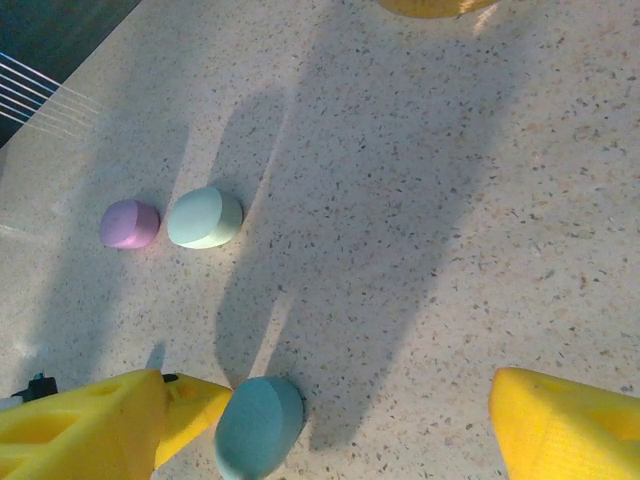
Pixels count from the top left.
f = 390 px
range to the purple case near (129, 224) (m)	0.323
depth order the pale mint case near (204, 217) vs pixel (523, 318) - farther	pale mint case near (204, 217)
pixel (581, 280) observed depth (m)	0.163
